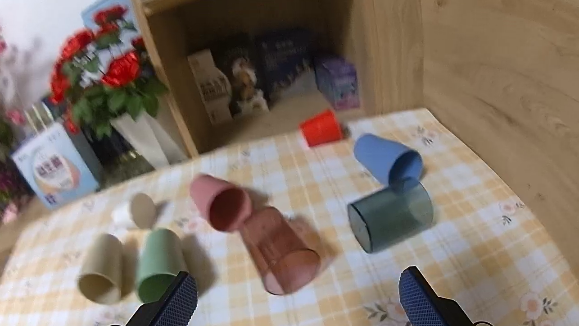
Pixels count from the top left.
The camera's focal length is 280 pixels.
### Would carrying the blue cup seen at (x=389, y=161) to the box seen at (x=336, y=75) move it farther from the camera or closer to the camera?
Farther

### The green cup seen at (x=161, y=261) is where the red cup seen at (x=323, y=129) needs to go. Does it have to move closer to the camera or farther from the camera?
Closer

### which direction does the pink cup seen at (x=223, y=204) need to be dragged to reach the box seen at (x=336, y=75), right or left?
Right

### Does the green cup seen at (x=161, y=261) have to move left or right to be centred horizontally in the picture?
Right

